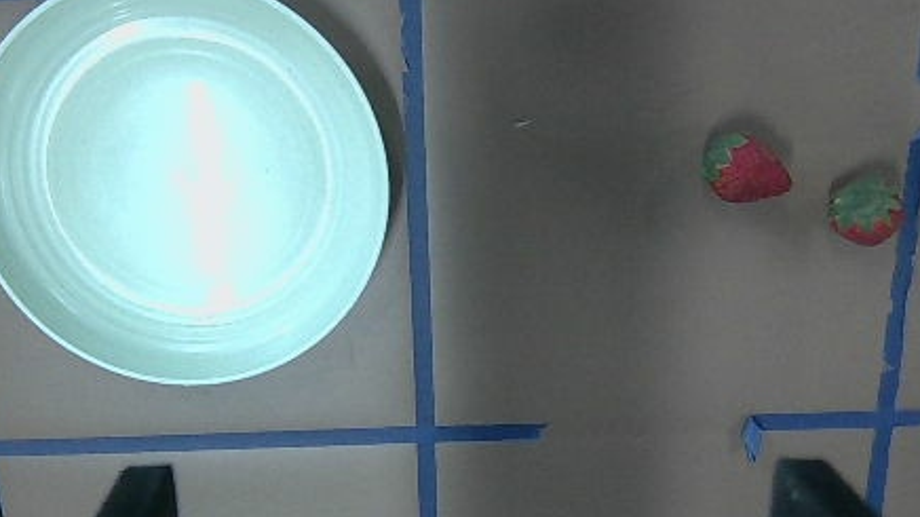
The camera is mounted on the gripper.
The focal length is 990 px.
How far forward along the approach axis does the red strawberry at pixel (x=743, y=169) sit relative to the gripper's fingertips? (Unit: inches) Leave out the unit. 11.6
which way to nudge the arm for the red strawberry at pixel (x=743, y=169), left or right right
